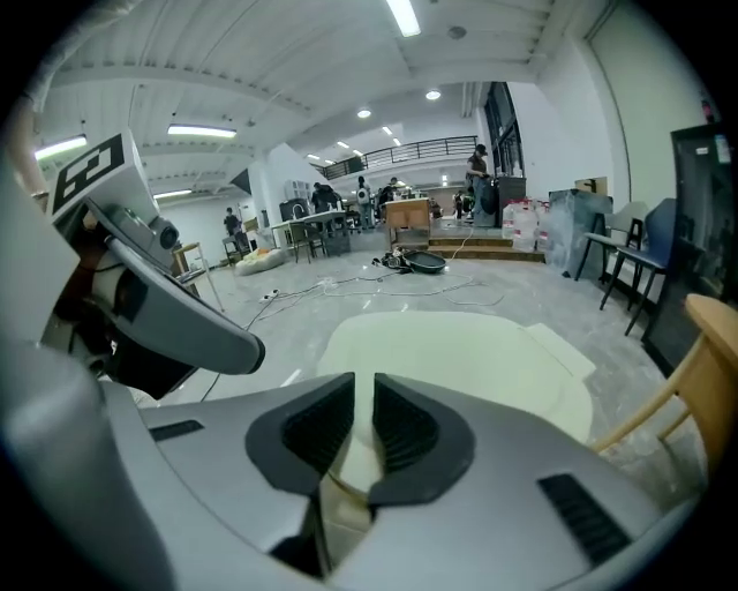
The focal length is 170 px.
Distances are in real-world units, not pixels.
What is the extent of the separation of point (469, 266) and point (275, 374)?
74.07 inches

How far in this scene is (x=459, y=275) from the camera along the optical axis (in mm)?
1453

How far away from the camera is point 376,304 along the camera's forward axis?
1169 mm

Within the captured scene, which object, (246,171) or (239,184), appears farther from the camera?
(239,184)

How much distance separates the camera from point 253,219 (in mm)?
4382

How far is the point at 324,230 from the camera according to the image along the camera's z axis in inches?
125.45

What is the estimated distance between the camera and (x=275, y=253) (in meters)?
3.050

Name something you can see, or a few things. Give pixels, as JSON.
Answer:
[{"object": "lid", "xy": [424, 263]}]

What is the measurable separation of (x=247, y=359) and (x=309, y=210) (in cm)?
450.6

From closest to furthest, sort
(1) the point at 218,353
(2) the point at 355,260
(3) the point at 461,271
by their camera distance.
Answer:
(1) the point at 218,353, (3) the point at 461,271, (2) the point at 355,260

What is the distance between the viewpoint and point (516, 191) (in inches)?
81.80

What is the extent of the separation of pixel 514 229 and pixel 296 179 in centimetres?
585.6

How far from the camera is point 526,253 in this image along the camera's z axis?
1.596 metres

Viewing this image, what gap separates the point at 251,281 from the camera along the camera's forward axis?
7.623ft

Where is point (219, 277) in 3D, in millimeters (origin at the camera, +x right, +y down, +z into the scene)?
(-3291, -290, 3206)

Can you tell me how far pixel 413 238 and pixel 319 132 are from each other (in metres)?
5.496

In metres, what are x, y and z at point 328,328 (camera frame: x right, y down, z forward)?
(-0.223, 0.216, 0.970)

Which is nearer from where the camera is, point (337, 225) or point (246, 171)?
point (337, 225)
